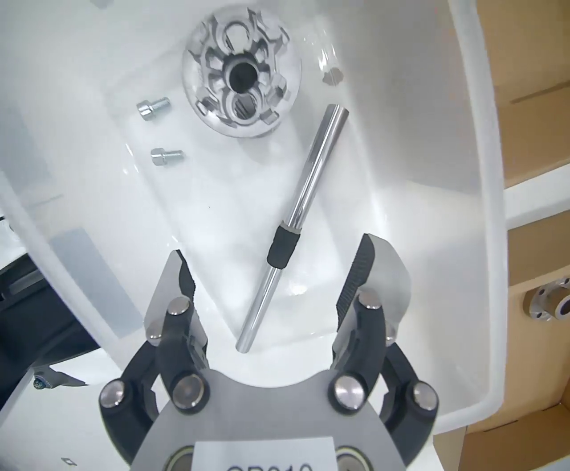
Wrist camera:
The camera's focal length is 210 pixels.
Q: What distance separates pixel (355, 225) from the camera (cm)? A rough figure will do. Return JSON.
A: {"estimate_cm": 20}
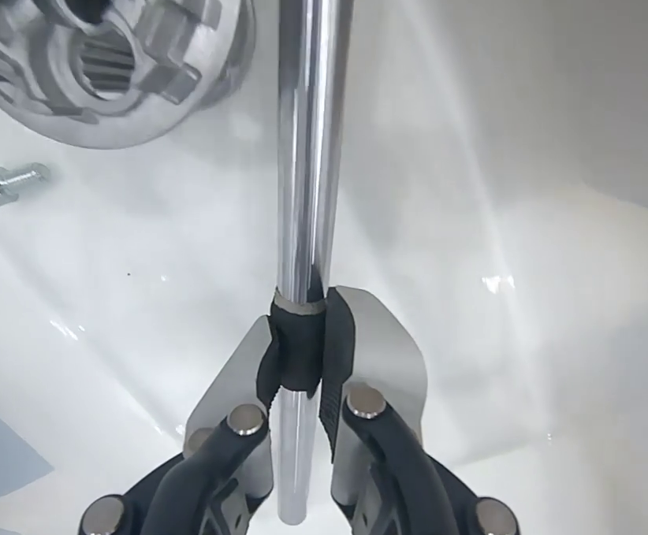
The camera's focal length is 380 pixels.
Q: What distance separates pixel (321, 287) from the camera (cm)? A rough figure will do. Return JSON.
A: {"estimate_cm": 11}
